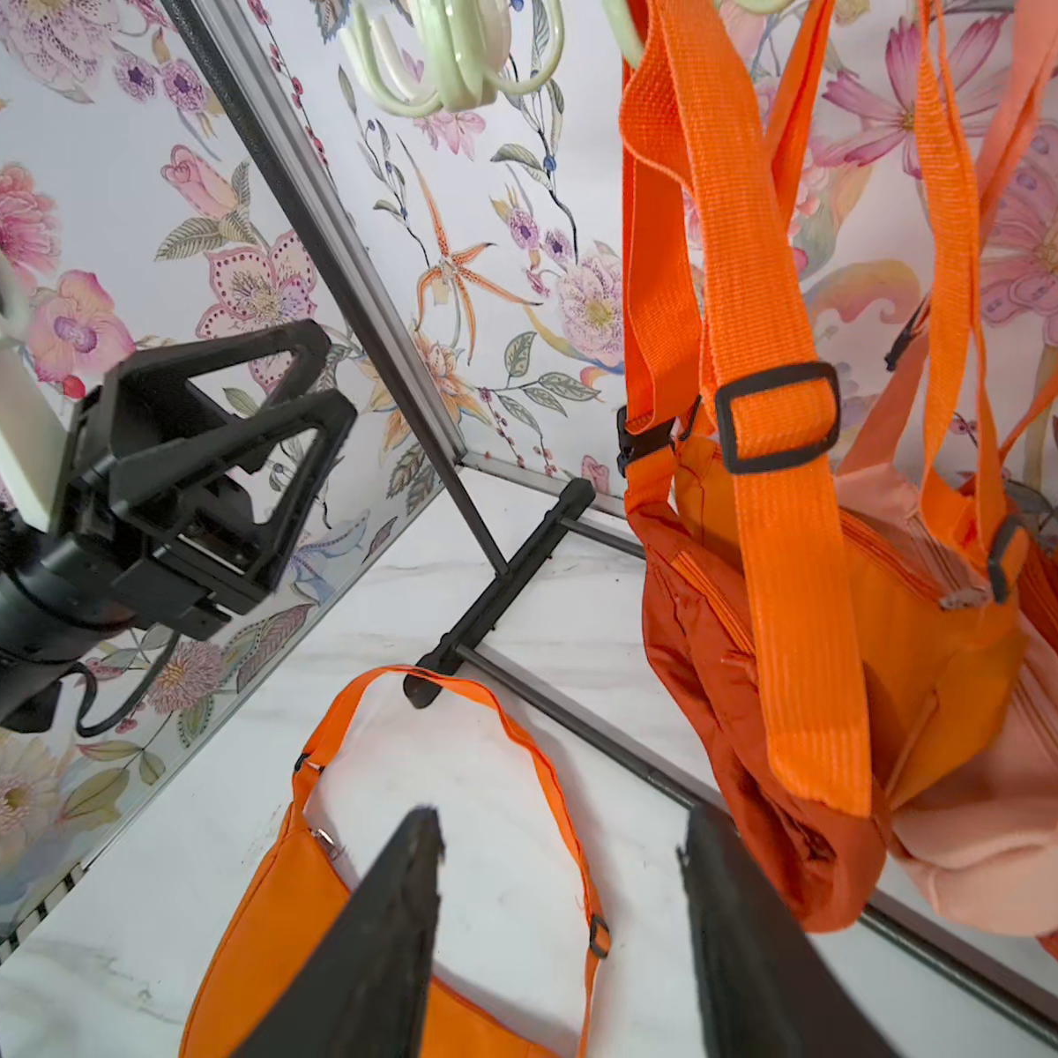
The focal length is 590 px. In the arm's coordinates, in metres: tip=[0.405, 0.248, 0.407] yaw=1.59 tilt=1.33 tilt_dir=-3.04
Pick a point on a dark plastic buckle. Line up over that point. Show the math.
Dark plastic buckle: at (800, 372)
Where the gripper would land: below the image
Offset right in the image ≈ 0.074 m
Offset up in the image ≈ 0.133 m
Image right, in the arm's axes = (cos(yaw), sin(yaw)) = (cos(1.59), sin(1.59)) = (-0.019, 1.000)
Image up, in the arm's axes = (-sin(yaw), cos(yaw)) = (-1.000, -0.019)
Move = offset right × image right + offset up × image up = 0.074 × (-0.019, 1.000) + 0.133 × (-1.000, -0.019) = (-0.134, 0.071) m
New position = tip + move = (0.405, 0.248) + (-0.134, 0.071) = (0.271, 0.319) m
Distance to move = √((-0.134)² + 0.071²) = 0.152 m
Lined up already (within 0.02 m)? 0.152 ≥ 0.02, so no
